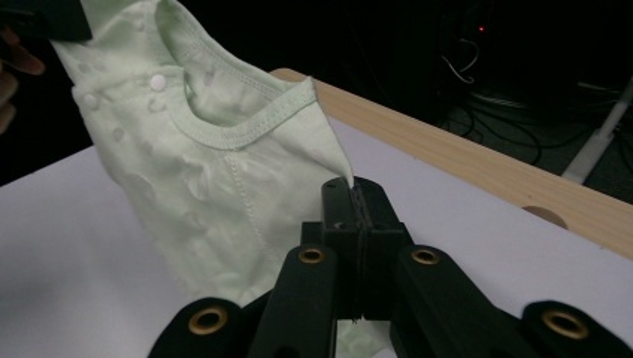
**Question:** What distance is the ribbed neckline at pixel (x=247, y=127) from the camera at? I need it in millimeters. No need to be exact. Number only.
**Answer:** 142

**Question:** What distance is the fabric at pixel (x=224, y=163) from the camera at? I need it in millimeters. No need to be exact. Number only.
**Answer:** 147

**Question:** What distance is the spot at pixel (x=588, y=190) from the camera at? I need it in millimeters. No need to be exact. Number only.
**Answer:** 364

